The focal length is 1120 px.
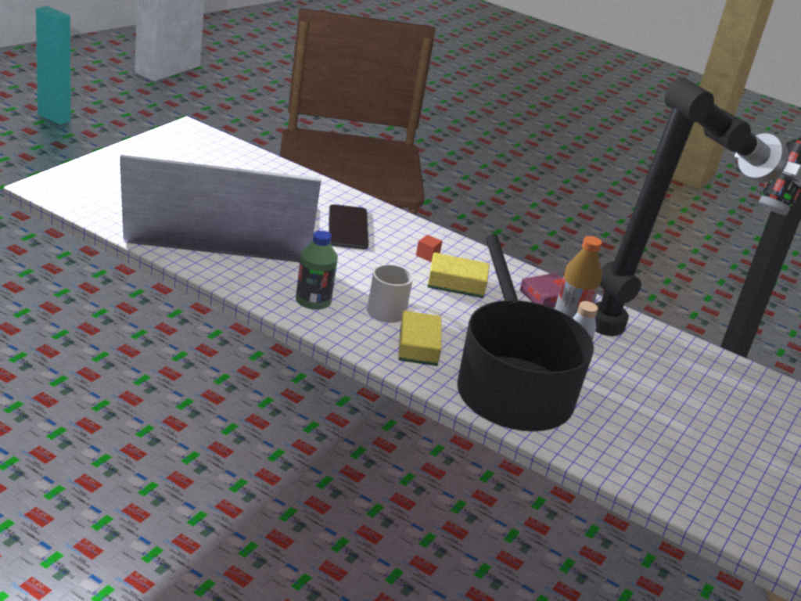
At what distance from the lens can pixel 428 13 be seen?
20.650 ft

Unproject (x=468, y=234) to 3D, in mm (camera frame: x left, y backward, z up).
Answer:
(-254, -4162, 245)

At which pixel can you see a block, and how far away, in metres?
[428,247], 2.123 metres

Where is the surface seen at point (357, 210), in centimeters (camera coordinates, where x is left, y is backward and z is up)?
(8.7, -224.7, 17.9)

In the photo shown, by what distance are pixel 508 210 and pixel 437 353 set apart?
260.4 centimetres

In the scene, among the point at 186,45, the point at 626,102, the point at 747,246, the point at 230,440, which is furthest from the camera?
the point at 626,102

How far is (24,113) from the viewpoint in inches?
174.83

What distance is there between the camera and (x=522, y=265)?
218.0 cm

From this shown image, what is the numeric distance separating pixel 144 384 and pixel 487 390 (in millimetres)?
1637

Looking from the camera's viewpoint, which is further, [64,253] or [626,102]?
[626,102]

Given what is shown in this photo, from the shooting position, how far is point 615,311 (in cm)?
199.5

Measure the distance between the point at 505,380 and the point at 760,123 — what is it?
439.3cm

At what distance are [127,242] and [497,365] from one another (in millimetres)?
745

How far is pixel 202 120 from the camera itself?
4.64m

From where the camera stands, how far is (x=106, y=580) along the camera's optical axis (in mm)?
2514

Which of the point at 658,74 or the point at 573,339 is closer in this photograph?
the point at 573,339

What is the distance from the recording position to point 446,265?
2.06 meters

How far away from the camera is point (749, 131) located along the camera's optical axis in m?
1.91
